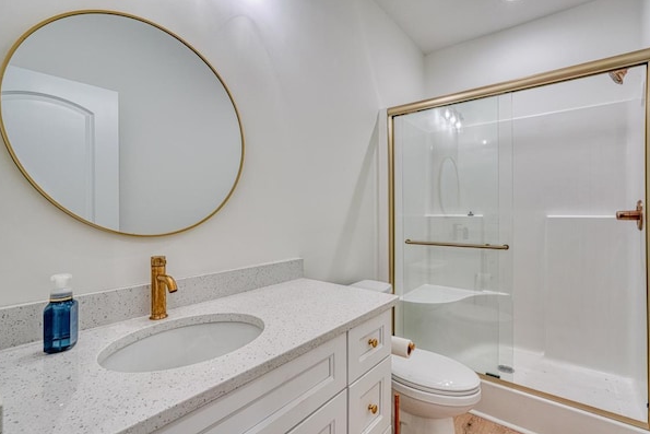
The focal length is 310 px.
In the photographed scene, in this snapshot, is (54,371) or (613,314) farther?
(613,314)

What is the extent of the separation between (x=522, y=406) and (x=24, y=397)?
2.06m

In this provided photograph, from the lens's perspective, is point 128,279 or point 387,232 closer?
point 128,279

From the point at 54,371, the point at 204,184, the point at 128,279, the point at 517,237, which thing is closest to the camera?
the point at 54,371

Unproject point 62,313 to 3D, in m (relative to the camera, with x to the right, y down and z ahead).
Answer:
(-0.59, 0.22, 0.73)

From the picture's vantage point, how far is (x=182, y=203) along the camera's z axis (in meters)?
1.09

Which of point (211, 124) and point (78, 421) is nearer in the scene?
point (78, 421)

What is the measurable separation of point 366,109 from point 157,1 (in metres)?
1.30

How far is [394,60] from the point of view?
7.62 ft

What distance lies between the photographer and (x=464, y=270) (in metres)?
2.11

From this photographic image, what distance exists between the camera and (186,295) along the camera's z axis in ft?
3.49

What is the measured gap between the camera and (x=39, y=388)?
0.58m

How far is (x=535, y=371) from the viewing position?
202cm

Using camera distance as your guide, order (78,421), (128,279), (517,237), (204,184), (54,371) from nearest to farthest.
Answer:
(78,421)
(54,371)
(128,279)
(204,184)
(517,237)

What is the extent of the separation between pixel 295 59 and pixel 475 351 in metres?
1.98

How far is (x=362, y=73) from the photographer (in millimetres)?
1976

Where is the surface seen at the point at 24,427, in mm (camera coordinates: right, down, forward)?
(-431, 303, 469)

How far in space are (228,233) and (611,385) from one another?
7.85 feet

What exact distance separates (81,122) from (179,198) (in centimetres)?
33

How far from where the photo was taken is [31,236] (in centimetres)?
80

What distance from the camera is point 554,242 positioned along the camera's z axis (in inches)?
86.5

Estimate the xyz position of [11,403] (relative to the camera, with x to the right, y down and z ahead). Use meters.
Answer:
(-0.51, 0.30, 0.53)

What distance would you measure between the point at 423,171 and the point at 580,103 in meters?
1.16
